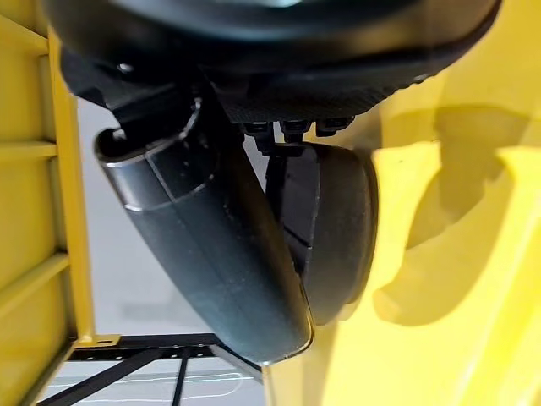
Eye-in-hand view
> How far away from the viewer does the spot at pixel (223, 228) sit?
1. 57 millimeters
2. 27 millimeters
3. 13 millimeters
1.
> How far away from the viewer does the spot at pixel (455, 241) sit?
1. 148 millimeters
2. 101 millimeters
2.
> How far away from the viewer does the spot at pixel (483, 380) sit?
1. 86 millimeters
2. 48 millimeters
1.
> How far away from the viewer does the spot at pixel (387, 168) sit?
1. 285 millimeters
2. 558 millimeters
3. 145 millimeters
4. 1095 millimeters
3.
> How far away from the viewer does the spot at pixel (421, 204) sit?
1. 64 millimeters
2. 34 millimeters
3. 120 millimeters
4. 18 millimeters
3.
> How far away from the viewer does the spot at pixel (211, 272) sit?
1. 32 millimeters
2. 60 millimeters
2.
